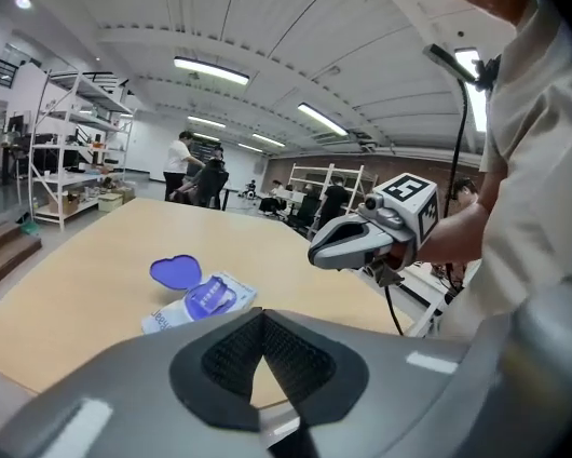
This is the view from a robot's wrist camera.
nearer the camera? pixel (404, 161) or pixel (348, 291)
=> pixel (348, 291)
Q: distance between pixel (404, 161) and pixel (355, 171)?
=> 1.16 meters
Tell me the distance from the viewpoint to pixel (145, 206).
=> 0.65 meters
